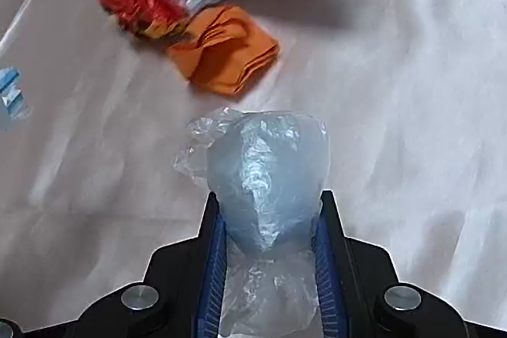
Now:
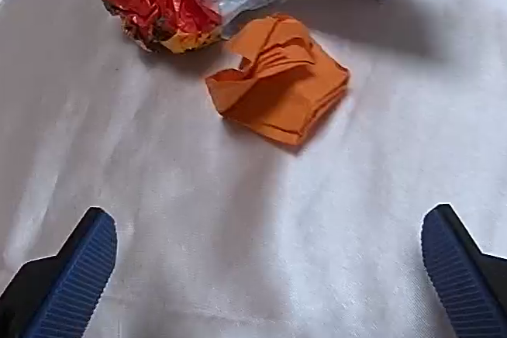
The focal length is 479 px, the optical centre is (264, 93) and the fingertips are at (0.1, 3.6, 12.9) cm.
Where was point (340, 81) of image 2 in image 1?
[269, 48]
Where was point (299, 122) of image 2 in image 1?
[236, 78]
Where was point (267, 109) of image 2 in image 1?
[217, 72]
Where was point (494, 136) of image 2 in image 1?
[388, 82]
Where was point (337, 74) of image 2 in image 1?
[267, 43]
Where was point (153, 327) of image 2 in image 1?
[134, 231]
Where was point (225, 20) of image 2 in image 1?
[191, 12]
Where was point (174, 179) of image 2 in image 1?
[153, 129]
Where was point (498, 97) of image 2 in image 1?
[393, 53]
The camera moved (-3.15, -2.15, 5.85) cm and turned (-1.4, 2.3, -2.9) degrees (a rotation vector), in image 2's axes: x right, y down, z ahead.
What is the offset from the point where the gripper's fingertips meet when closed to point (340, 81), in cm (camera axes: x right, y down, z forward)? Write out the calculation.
Match in image 1: (269, 48)
Lens distortion: small
Corrected for the turn = (269, 48) rotated by (1.4, -2.3, 2.9) degrees = (252, 36)
Shift in x = 252 - 340 = -88 px
Pixels from centre = 252 - 264 = -12 px
Depth = (focal length × move right - pixels from centre × move ahead) / shift = (479 × (-3.15) - (-12) × 5.85) / (-88) = (-1508.85 - (-70.2)) / (-88) = -1438.65 / (-88) = 16.3 cm
Right of the camera = (x - centre x) × depth / focal length = (340 - 264) × 16.3 / 479 = 2.6 cm
Down from the camera = (y - centre y) × depth / focal length = (81 - 93) × 16.3 / 479 = -0.4 cm
Offset = (right, down, depth) - fingertips = (2.6, -0.4, 16.3) - (0.1, 3.6, 12.9) = (2.5, -4.0, 3.4) cm
Between the fingers? no
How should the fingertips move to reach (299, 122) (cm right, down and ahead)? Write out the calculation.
Match in image 1: (236, 78)
Lens distortion: small
Corrected for the turn = (236, 78) rotated by (1.4, -2.3, 2.9) degrees = (218, 64)
Shift in x = 218 - 299 = -81 px
Pixels from centre = 218 - 264 = -46 px
Depth = (focal length × move right - pixels from centre × move ahead) / shift = (479 × (-3.15) - (-46) × 5.85) / (-81) = (-1508.85 - (-269.1)) / (-81) = -1239.75 / (-81) = 15.3 cm
Right of the camera = (x - centre x) × depth / focal length = (299 - 264) × 15.3 / 479 = 1.1 cm
Down from the camera = (y - centre y) × depth / focal length = (122 - 93) × 15.3 / 479 = 0.9 cm
Offset = (right, down, depth) - fingertips = (1.1, 0.9, 15.3) - (0.1, 3.6, 12.9) = (1.0, -2.7, 2.4) cm
Between the fingers? no
